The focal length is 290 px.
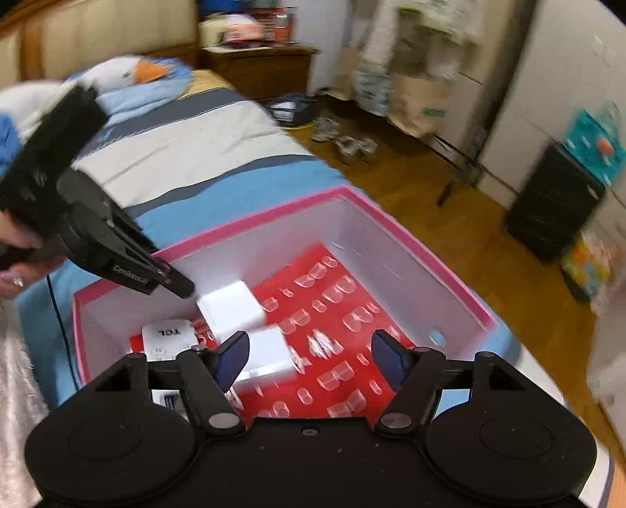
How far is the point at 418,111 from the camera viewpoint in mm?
1187

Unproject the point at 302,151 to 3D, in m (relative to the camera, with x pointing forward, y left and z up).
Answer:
(0.561, 0.015, 0.249)

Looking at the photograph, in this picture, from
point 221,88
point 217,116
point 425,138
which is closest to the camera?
point 217,116

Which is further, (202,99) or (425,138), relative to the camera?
(425,138)

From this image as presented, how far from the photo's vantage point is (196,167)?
0.473 metres

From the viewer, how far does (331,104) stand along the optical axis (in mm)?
1629

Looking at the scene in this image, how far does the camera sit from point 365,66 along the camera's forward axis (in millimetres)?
1018

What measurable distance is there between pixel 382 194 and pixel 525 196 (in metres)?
0.703

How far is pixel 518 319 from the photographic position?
913mm

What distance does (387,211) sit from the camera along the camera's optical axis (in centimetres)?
115.0

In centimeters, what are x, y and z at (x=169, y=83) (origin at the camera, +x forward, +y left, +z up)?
(64.1, 40.5, 55.1)

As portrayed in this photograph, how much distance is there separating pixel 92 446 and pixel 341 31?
1915 millimetres

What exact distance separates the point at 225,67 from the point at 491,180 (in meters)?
1.398

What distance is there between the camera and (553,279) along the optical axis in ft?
3.543

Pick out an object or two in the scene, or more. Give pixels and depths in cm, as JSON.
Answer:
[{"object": "white TCL remote", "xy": [168, 340], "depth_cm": 25.1}, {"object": "black case", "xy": [556, 211], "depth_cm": 94.6}, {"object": "penguin plush", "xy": [133, 76], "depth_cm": 56.3}, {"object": "box", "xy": [254, 219], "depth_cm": 27.1}]

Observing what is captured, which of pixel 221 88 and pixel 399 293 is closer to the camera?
pixel 399 293

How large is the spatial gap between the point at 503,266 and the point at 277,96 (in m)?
1.203

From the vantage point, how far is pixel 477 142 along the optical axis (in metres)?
1.258
